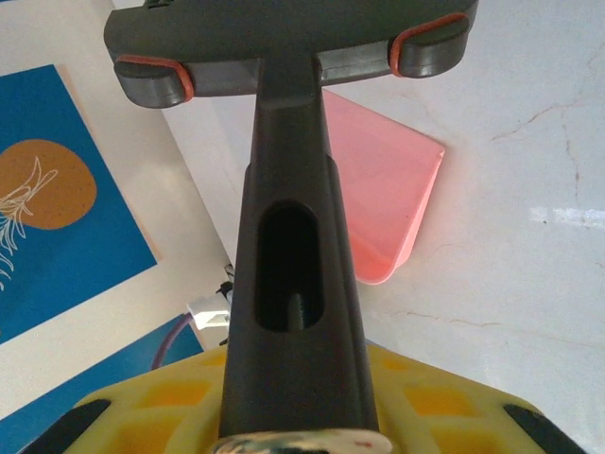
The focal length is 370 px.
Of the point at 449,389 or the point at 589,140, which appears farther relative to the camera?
the point at 589,140

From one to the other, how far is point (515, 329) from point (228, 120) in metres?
0.386

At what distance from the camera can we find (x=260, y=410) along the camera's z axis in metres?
0.053

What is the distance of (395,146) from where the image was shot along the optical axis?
0.849ft

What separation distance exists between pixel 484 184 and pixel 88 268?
28.32 inches

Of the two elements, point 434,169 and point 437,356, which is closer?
point 434,169

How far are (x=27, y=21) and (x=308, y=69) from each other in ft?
2.523

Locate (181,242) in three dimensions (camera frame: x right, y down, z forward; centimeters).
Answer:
(-25.7, 3.3, 79.9)

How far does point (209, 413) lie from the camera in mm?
60

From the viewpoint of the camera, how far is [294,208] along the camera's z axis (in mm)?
77

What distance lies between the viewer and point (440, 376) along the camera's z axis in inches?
2.88

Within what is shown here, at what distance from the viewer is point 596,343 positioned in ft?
0.673

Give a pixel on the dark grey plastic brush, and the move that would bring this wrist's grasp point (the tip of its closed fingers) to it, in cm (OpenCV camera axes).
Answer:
(293, 236), offset (-0.3, -3.2, -1.9)

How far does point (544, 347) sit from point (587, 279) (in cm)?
6.6

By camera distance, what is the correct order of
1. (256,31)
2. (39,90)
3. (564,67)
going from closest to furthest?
(256,31) < (564,67) < (39,90)

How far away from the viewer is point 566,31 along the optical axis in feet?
0.503

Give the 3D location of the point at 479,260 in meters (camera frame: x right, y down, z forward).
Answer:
(0.119, 0.022, 0.245)

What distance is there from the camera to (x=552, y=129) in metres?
0.174
